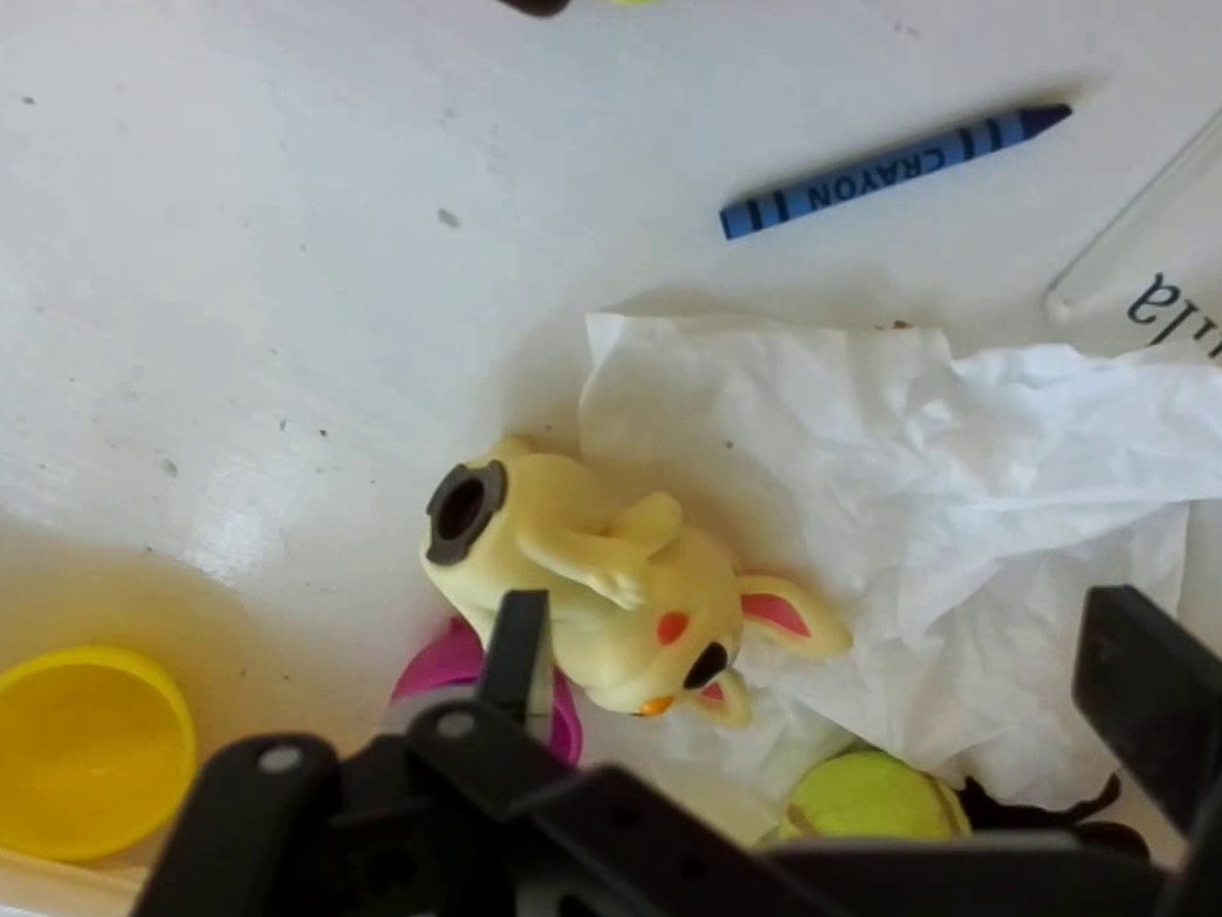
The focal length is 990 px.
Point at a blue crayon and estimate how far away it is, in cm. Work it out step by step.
Location: (979, 139)
Edges: (721, 225), (1071, 108)
Apparent size = √((1071 − 721)² + (225 − 108)²) = 369 px
Actual size ≈ 8.5 cm
Distance = focal length × actual size / apparent size = 990 × 8.5 / 369 = 22.8 cm
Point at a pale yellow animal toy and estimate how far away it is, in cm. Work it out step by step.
Location: (656, 601)
Edges: (577, 684), (678, 505)
Apparent size = √((678 − 577)² + (684 − 505)²) = 206 px
Actual size ≈ 5.5 cm
Distance = focal length × actual size / apparent size = 990 × 5.5 / 206 = 26.4 cm
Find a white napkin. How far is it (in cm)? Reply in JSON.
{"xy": [966, 486], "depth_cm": 28.0}
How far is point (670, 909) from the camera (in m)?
0.08
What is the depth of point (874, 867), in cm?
9.0
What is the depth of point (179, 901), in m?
0.09
